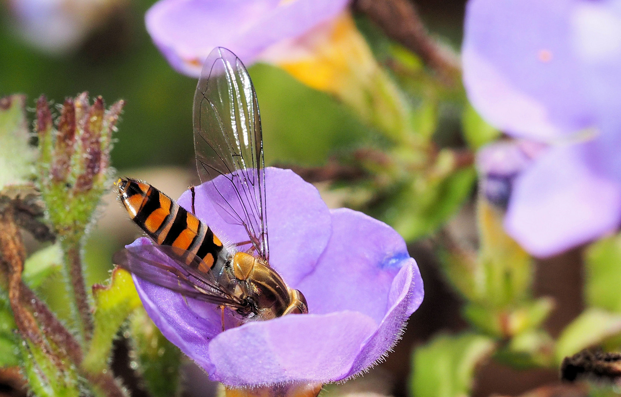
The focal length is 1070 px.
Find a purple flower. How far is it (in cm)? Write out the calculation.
Location: (331, 287)
Opposite edges: (163, 332), (413, 260)
Span in pixels = sqrt((413 - 163)^2 + (332 - 260)^2) = 260 px
Real span: about 1.1 cm
Depth = focal length * real span / span in pixels = 1070 * 1.1 / 260 = 4.5 cm
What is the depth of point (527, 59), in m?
0.06
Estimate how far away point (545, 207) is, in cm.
5.8
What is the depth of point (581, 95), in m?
0.06
